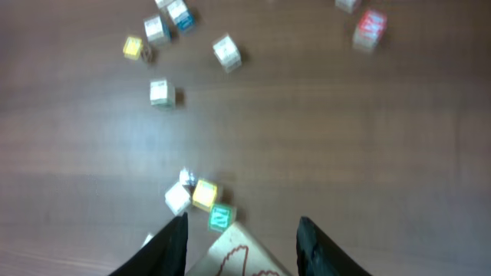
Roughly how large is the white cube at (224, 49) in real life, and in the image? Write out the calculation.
True size ≈ 5.2 cm
Opposite edges: (218, 39), (236, 67)
Size in the image = √((236 - 218)² + (67 - 39)²) = 33 px
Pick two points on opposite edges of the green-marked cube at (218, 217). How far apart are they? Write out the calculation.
True size ≈ 3.3 cm
Opposite edges: (209, 215), (233, 220)
Size in the image = √((233 - 209)² + (220 - 215)²) = 25 px
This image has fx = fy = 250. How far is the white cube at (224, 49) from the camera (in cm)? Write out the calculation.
Distance from the camera = focal length · true size / size in the image = 250 · 5.2 / 33 = 39.4 cm
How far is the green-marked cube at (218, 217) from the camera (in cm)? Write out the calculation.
Distance from the camera = focal length · true size / size in the image = 250 · 3.3 / 25 = 33.0 cm
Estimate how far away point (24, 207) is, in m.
0.44
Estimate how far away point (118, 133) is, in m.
0.43
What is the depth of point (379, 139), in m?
0.34
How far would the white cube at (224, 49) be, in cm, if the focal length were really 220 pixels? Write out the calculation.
Distance from the camera = focal length · true size / size in the image = 220 · 5.2 / 33 = 34.7 cm
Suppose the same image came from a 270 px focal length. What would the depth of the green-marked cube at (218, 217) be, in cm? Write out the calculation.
Distance from the camera = focal length · true size / size in the image = 270 · 3.3 / 25 = 35.6 cm
